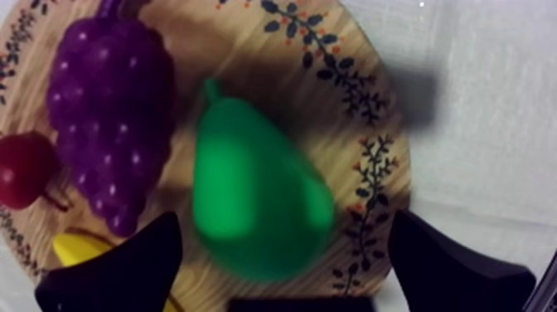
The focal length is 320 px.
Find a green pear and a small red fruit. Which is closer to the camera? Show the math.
Green pear: pixel (257, 200), depth ~ 12.2 cm
Small red fruit: pixel (25, 169), depth ~ 15.6 cm
Depths: 12.2 < 15.6
Answer: green pear
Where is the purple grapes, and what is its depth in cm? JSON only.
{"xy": [111, 124], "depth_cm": 12.8}
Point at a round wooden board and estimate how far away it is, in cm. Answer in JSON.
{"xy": [249, 50], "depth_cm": 15.9}
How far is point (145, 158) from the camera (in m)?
0.147
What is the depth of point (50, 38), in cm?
15.8
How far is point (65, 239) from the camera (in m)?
0.184
